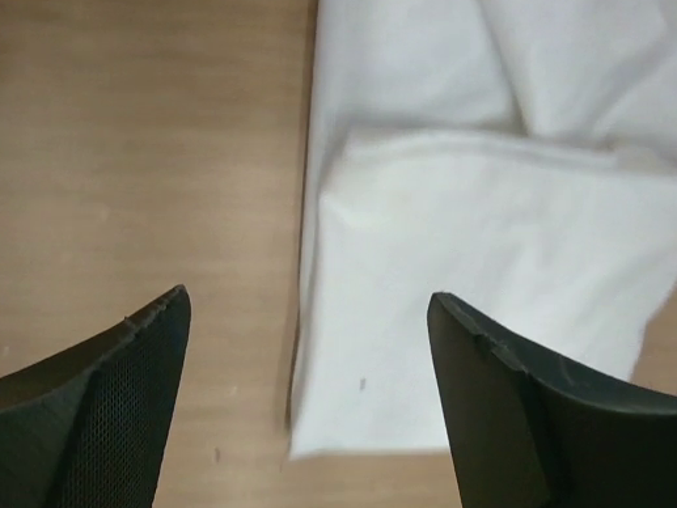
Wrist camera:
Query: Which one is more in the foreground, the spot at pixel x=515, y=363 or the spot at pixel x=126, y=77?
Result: the spot at pixel x=515, y=363
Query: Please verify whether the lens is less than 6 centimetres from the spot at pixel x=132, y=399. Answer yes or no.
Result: no
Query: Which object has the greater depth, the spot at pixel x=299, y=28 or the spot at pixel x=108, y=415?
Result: the spot at pixel x=299, y=28
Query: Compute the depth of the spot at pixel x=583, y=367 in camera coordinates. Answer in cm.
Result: 8.9 centimetres
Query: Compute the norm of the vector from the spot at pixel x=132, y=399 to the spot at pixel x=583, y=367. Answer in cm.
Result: 8.3 centimetres
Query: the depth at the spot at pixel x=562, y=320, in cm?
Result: 29.1 centimetres
